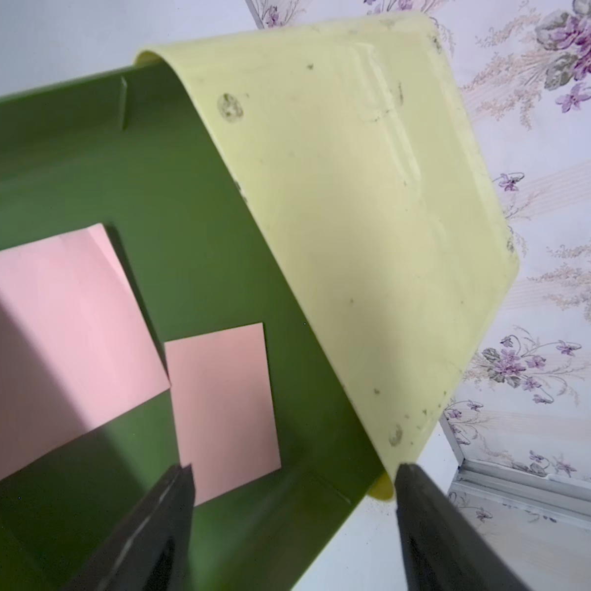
how far is the pink sticky note at pixel (17, 329) off the gripper centerline, left or right (cm)? Answer: My estimate is 10.9 centimetres left.
how far till the fingertips are even with the pink sticky note at pixel (17, 329)
(in cm) Answer: Roughly 4.8 centimetres.
